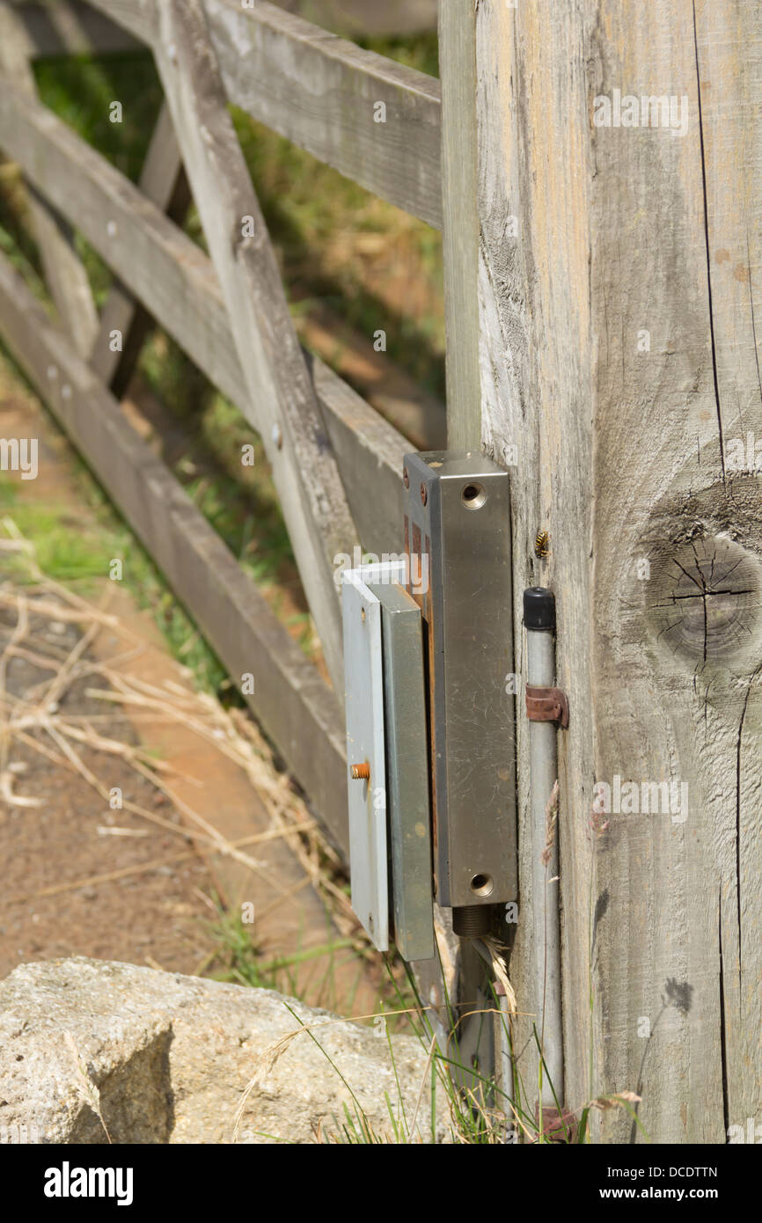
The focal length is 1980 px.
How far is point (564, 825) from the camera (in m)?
0.957
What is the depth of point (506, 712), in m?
0.999
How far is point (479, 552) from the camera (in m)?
0.981
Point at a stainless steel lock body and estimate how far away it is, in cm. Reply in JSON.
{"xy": [467, 668], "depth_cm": 99.2}
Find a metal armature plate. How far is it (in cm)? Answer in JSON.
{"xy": [367, 745], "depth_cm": 105.1}
